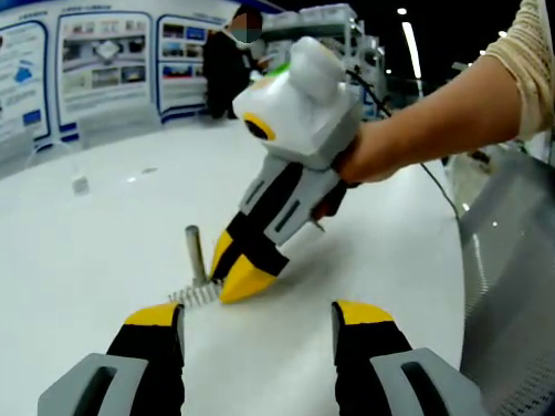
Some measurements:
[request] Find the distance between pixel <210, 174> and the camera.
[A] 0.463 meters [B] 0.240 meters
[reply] [A]
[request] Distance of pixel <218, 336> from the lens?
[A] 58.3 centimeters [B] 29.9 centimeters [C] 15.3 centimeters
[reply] [C]
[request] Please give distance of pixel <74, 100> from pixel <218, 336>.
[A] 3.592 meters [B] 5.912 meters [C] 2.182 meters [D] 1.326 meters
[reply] [C]
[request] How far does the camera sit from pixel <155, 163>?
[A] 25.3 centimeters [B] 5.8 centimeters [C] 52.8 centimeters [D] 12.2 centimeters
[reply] [C]
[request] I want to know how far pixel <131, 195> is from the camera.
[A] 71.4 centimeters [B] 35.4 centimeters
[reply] [B]
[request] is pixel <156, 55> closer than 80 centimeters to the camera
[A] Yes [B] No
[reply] [B]
